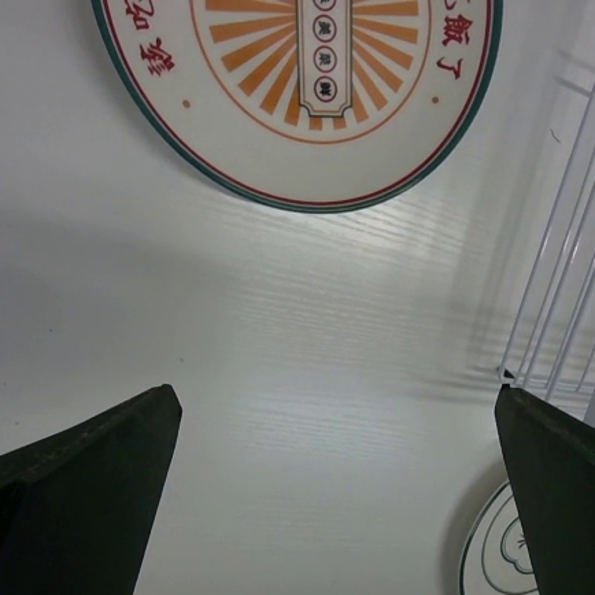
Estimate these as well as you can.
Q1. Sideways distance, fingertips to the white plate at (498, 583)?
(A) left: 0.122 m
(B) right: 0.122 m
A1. (B) right: 0.122 m

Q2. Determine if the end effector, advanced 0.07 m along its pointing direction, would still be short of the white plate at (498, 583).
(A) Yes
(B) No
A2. (B) No

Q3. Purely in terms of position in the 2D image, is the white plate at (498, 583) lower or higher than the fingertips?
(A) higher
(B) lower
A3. (B) lower

